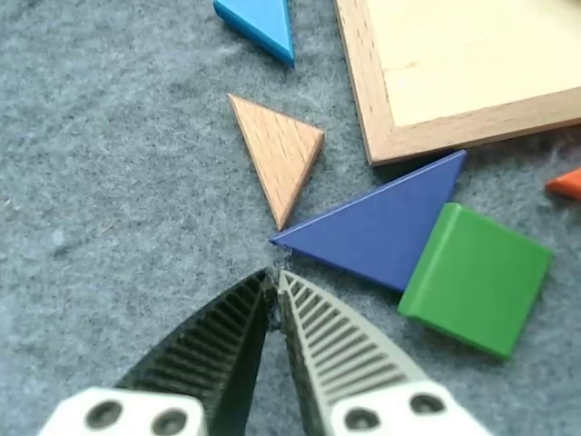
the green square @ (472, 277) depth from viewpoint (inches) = 5
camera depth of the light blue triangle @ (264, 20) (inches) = 5
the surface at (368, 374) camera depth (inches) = 3
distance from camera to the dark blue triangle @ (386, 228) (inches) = 5
